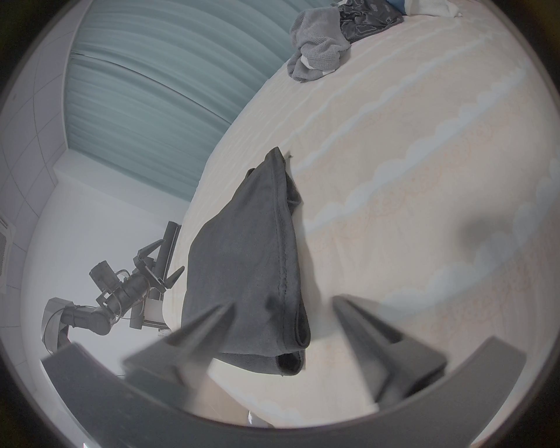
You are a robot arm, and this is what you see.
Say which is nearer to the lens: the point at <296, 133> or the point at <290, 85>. point at <296, 133>
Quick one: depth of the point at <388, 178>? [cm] 8.5
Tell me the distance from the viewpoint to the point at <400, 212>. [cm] 7.4
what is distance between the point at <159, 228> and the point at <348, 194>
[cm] 294.6
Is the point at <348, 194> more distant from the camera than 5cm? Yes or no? Yes.
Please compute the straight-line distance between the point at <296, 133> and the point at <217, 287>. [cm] 24.7
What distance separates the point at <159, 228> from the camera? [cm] 216.3
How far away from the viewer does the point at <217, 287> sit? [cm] 19.9
